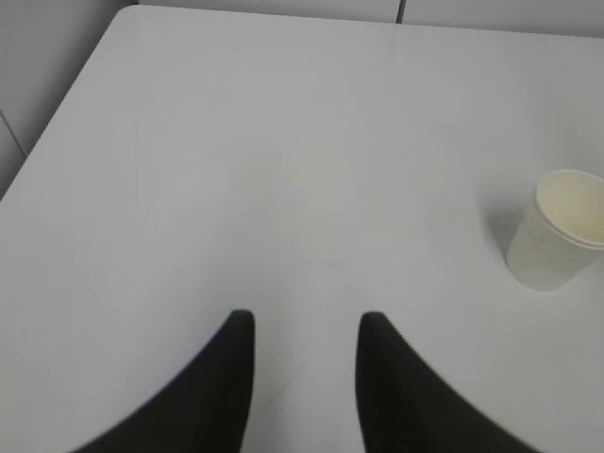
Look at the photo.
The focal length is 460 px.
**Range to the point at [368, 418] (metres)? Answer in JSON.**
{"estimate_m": 0.104}

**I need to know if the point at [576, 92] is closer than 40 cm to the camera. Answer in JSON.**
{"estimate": false}

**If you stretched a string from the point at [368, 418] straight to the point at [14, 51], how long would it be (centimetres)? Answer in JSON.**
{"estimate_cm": 54.8}

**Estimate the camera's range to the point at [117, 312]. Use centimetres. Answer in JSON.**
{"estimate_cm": 37.3}

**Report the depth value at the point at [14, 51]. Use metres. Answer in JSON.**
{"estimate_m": 0.492}

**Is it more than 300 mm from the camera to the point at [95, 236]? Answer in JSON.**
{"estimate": true}

